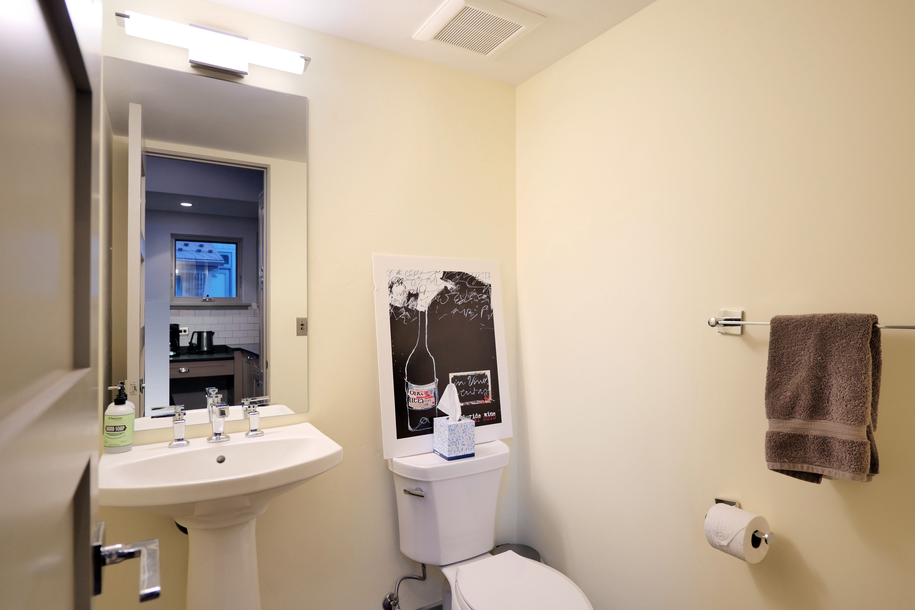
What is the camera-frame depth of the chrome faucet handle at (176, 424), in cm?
135.0
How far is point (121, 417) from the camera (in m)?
1.21
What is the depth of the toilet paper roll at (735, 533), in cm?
110.9
